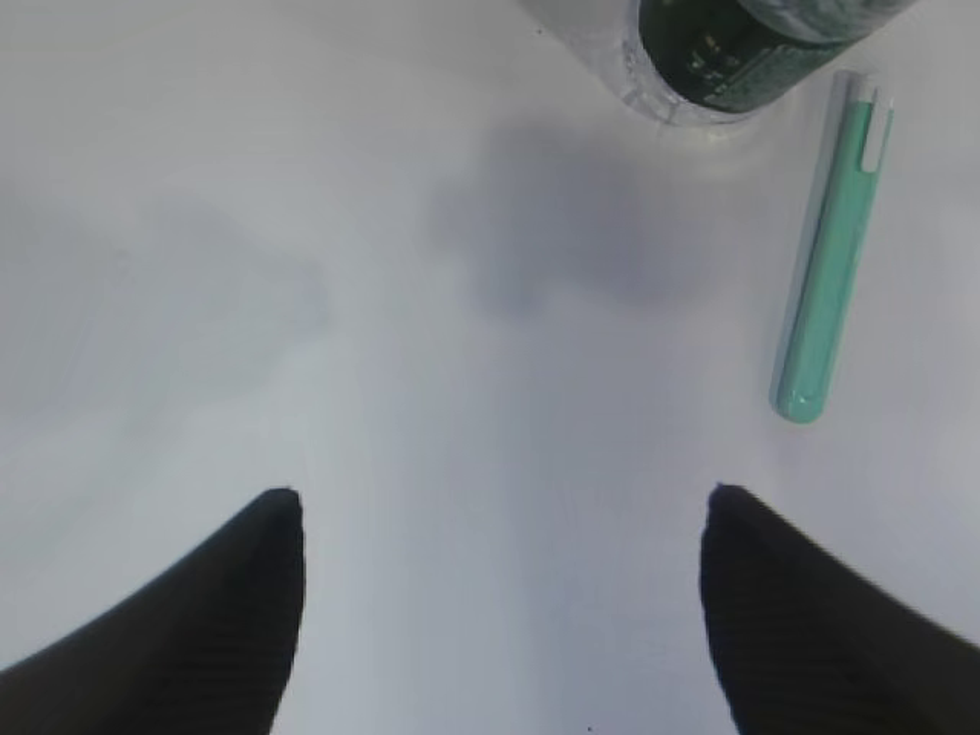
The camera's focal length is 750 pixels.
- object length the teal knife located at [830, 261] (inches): 5
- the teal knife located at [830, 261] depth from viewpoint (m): 0.27
